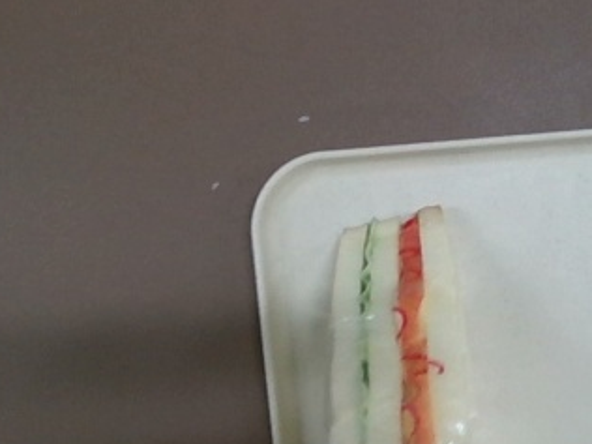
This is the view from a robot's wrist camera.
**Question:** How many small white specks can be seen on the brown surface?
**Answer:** There are two small white specks on the brown surface.

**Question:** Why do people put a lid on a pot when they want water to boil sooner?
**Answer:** The lid keeps heat and steam in, so the water heats up faster.

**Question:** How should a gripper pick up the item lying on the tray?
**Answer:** Gently, without squashing it

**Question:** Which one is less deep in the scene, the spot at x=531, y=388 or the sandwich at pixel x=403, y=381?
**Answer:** The sandwich at pixel x=403, y=381.

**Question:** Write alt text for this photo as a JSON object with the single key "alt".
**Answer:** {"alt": "A sandwich with green and red fillings on a white tray, on a brown surface"}

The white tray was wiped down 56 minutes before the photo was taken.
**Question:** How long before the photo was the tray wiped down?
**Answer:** 56 minutes

